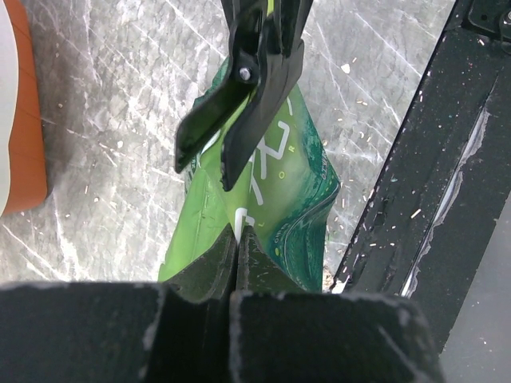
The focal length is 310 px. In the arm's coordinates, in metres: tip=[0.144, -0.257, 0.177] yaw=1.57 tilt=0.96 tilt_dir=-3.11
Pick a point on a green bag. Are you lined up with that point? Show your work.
Green bag: pixel (284, 191)
Going straight down, the gripper lands at: (257, 224)
Offset right in the picture: about 0.020 m
Offset up in the picture: about 0.020 m
Picture right, in the arm's axes = (cos(yaw), sin(yaw)) = (cos(1.57), sin(1.57)) = (0.001, 1.000)
Picture up, in the arm's axes = (-sin(yaw), cos(yaw)) = (-1.000, 0.001)
Move = offset right * picture right + offset up * picture up = 0.020 * (0.001, 1.000) + 0.020 * (-1.000, 0.001) = (-0.020, 0.020) m
Target = tip + move = (0.144, -0.257) + (-0.020, 0.020) = (0.124, -0.237) m
Distance to move = sqrt((-0.020)^2 + 0.020^2) = 0.028 m
Lined up (within 0.02 m)? 0.028 >= 0.02, so no
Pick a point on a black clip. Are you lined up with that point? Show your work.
Black clip: pixel (263, 72)
Going straight down, the gripper lands at: (257, 224)
Offset right in the picture: about 0.010 m
Offset up in the picture: about 0.059 m
Picture right, in the arm's axes = (cos(yaw), sin(yaw)) = (cos(1.57), sin(1.57)) = (0.001, 1.000)
Picture up, in the arm's axes = (-sin(yaw), cos(yaw)) = (-1.000, 0.001)
Move = offset right * picture right + offset up * picture up = 0.010 * (0.001, 1.000) + 0.059 * (-1.000, 0.001) = (-0.059, 0.010) m
Target = tip + move = (0.144, -0.257) + (-0.059, 0.010) = (0.085, -0.247) m
Distance to move = sqrt((-0.059)^2 + 0.010^2) = 0.060 m
Lined up (within 0.02 m)? 0.060 >= 0.02, so no
